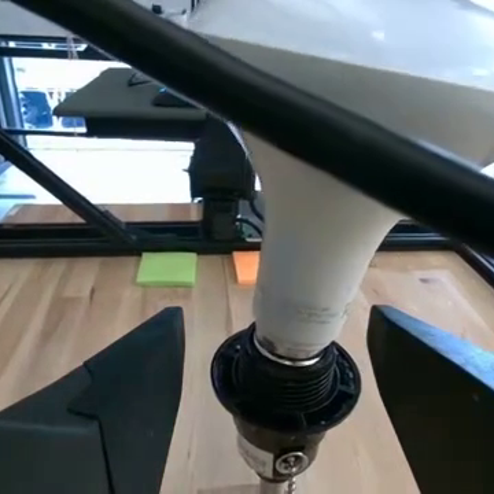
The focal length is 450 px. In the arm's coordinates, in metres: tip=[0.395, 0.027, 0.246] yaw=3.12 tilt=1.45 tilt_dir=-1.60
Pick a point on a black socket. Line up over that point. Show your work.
Black socket: at (284, 380)
Spot straight below the gripper: (280, 323)
Gap right in the image ≈ 0.006 m
Gap up in the image ≈ 0.017 m (measured parallel to the ground, though from here the point appears below the landing spot)
Image right, in the arm's axes = (cos(yaw), sin(yaw)) = (cos(3.12), sin(3.12)) = (-1.000, 0.022)
Image up, in the arm's axes = (-sin(yaw), cos(yaw)) = (-0.022, -1.000)
Move = gap right × image right + gap up × image up = 0.006 × (-1.000, 0.022) + 0.017 × (-0.022, -1.000) = (-0.006, -0.017) m
New position = tip + move = (0.395, 0.027) + (-0.006, -0.017) = (0.389, 0.010) m
Length of the move = √((-0.006)² + (-0.017)²) = 0.018 m
Already lined up (within 0.02 m)? 0.018 < 0.02, so yes
